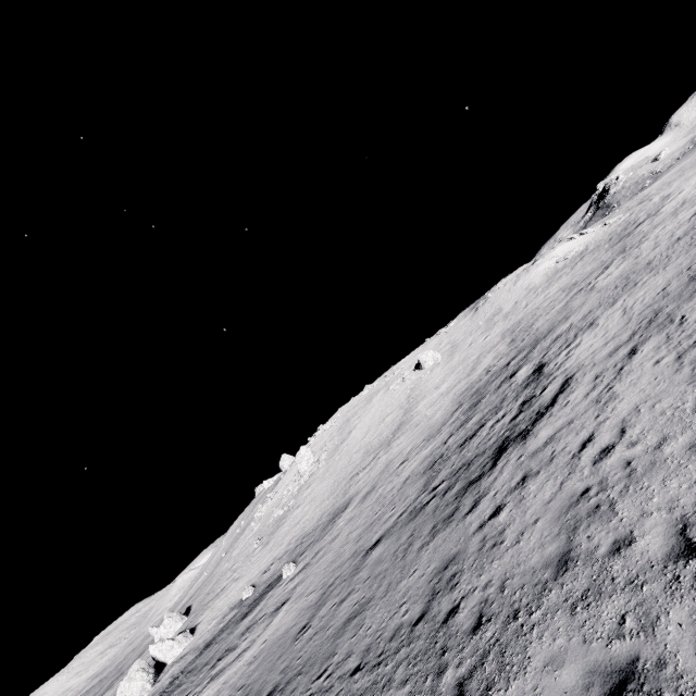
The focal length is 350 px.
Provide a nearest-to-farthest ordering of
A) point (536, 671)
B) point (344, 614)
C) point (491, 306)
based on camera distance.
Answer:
point (536, 671) < point (344, 614) < point (491, 306)

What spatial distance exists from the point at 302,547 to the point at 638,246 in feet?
115

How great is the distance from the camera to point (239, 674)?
15.5 meters

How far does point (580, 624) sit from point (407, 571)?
22.6 feet

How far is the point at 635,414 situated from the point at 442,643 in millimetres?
7352

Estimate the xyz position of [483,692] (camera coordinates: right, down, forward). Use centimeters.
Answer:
(228, 579, 586)

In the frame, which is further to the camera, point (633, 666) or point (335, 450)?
point (335, 450)

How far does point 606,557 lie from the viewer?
622cm

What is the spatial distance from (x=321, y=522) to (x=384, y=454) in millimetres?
8241

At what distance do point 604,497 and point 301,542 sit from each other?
27.8 m

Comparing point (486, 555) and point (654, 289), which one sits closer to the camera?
point (486, 555)

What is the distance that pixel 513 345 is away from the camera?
30031 millimetres

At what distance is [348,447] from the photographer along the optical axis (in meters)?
45.6

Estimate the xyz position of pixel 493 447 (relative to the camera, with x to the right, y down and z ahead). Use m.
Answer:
(6.21, 4.25, 14.88)

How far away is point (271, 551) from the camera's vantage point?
35156 millimetres

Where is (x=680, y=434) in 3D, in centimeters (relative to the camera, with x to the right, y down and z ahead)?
(701, 182, 734)

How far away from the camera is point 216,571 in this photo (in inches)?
1959

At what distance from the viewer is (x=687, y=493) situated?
606cm

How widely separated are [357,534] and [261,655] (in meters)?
6.87

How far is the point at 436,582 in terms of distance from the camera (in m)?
9.66

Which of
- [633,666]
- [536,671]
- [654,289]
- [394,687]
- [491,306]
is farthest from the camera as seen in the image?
[491,306]

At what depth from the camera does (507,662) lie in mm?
5973

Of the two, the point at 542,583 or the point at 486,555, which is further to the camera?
the point at 486,555
